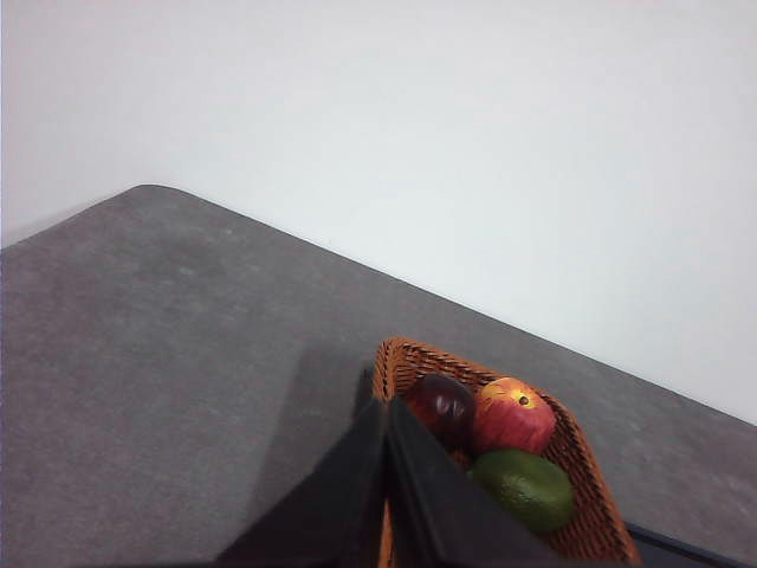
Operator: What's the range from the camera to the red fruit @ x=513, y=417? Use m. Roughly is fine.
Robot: Close to 0.43 metres.
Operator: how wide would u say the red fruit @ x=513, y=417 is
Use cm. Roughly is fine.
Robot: I'd put it at 6 centimetres.
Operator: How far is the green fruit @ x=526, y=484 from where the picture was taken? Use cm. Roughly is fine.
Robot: Maybe 39 centimetres.
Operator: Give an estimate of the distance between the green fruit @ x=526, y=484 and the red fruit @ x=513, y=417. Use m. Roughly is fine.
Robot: About 0.06 metres, straight-line.
